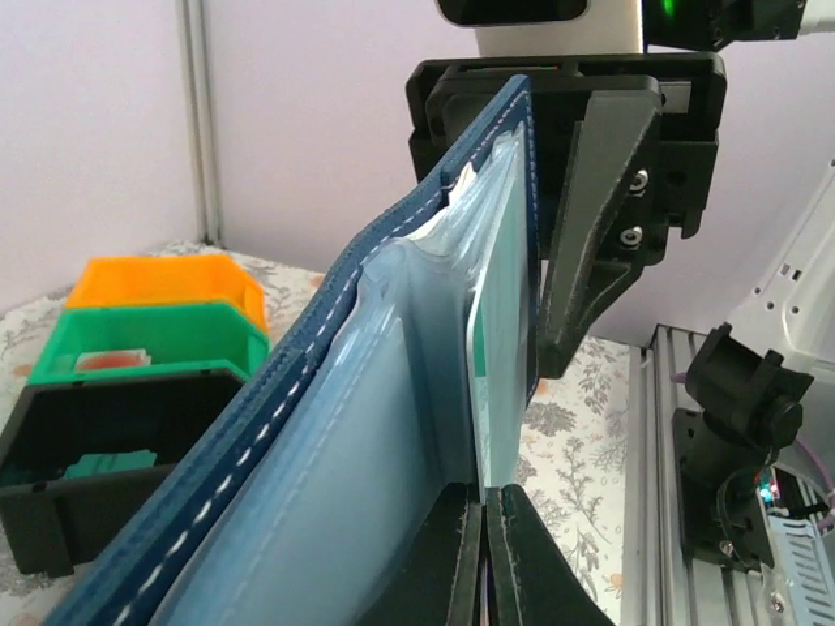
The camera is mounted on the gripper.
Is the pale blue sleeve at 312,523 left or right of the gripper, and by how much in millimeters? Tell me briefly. 20 mm to the left, more or less.
